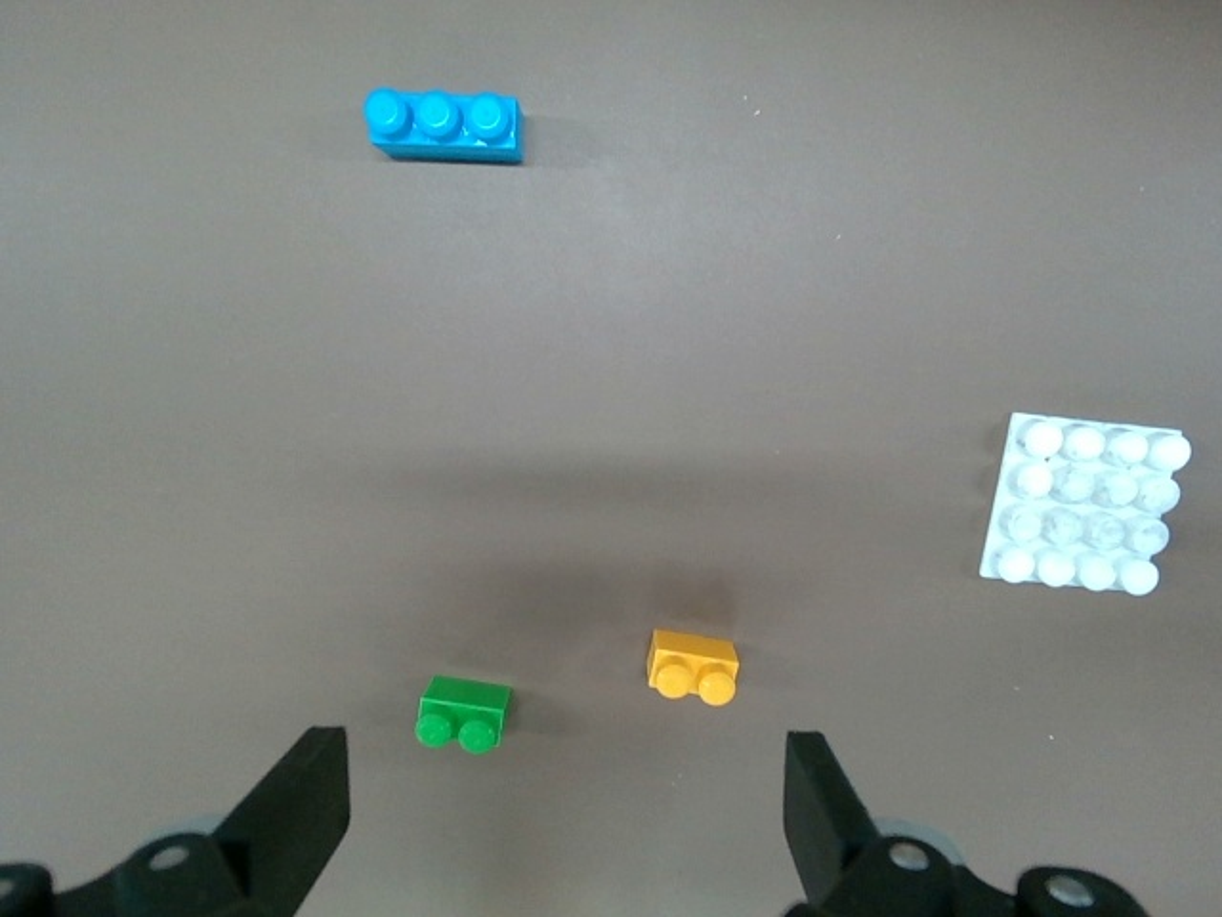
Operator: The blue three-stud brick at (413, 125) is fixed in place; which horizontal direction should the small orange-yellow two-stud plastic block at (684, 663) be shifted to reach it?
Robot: left
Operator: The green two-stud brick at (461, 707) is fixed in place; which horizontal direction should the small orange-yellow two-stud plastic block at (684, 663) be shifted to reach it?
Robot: left
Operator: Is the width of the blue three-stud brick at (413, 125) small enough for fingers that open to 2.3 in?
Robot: Yes.
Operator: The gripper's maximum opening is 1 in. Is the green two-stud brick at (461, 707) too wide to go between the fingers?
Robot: Yes.
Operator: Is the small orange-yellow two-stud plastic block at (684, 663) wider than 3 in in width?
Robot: No.
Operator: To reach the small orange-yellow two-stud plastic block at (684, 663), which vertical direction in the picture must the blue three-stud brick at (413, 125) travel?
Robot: down
